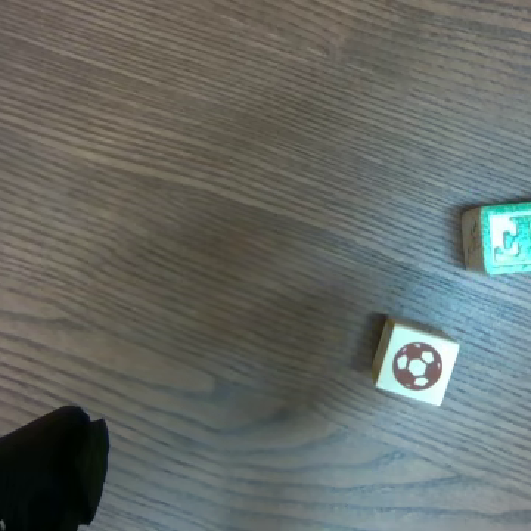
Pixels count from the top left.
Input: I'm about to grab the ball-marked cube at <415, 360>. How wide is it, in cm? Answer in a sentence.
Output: To grasp the ball-marked cube at <415, 360>, the gripper must open about 3 cm.
